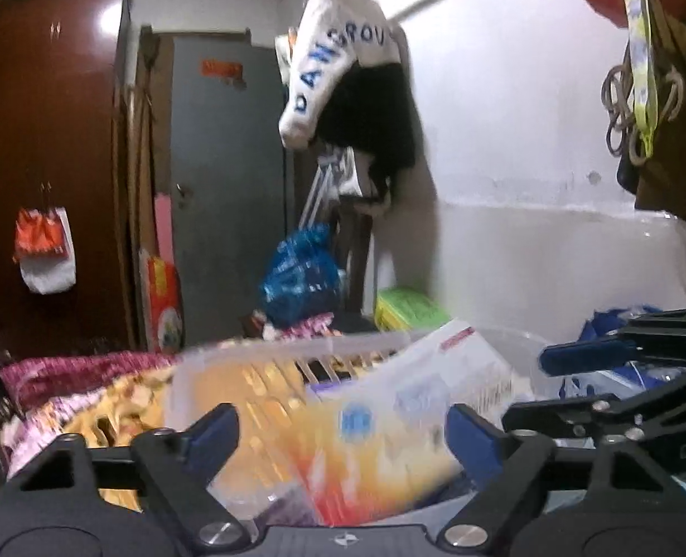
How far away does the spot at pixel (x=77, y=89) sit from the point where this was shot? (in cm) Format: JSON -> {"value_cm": 178.2}
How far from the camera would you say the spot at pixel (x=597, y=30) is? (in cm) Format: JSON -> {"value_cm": 69.6}
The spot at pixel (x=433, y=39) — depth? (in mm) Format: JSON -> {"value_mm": 1233}
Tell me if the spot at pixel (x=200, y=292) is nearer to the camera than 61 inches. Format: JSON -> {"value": false}
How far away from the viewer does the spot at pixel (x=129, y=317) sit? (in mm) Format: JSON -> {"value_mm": 2183}
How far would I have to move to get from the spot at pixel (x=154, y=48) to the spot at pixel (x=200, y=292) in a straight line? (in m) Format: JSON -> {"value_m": 1.759}
